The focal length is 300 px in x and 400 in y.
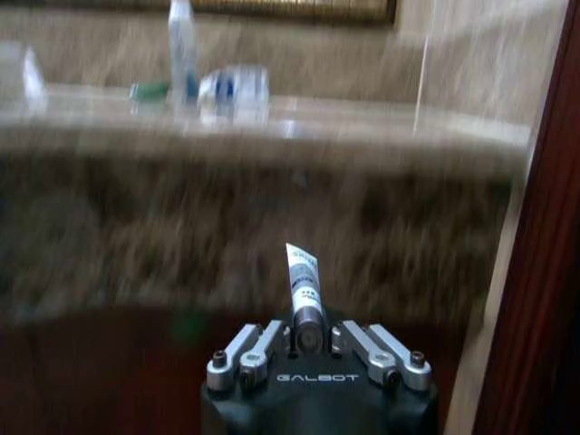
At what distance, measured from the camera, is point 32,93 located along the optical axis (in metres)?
0.413

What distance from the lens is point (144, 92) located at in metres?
0.609

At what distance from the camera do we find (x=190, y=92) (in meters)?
0.505
